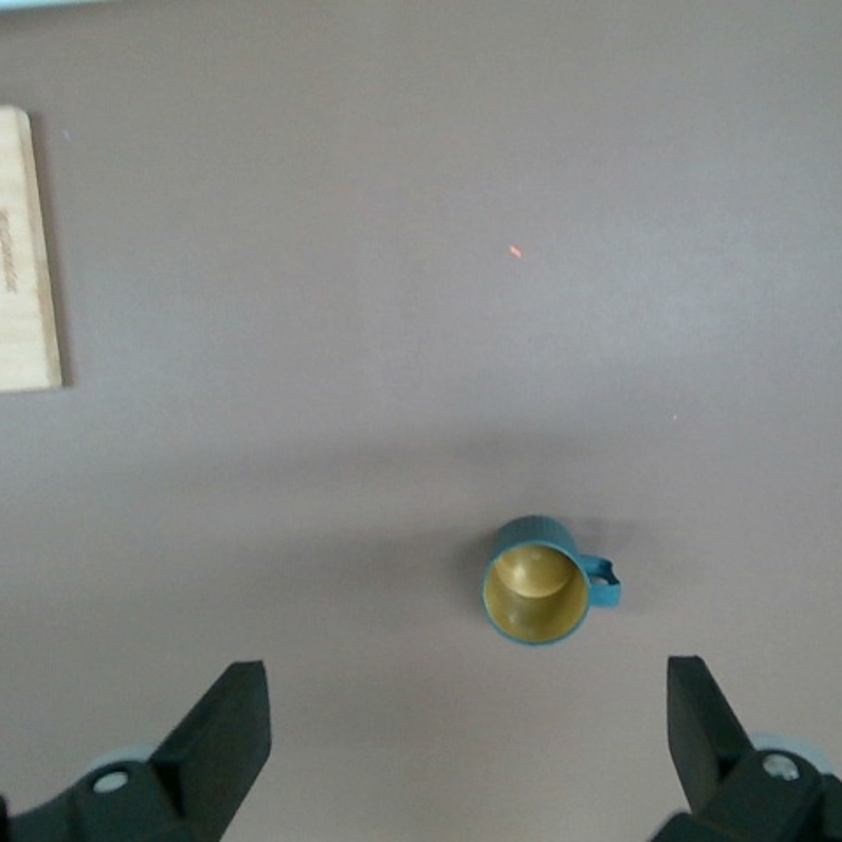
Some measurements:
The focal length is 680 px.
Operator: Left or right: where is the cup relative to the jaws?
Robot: Right for the cup.
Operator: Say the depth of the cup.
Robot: 597 millimetres from the camera.
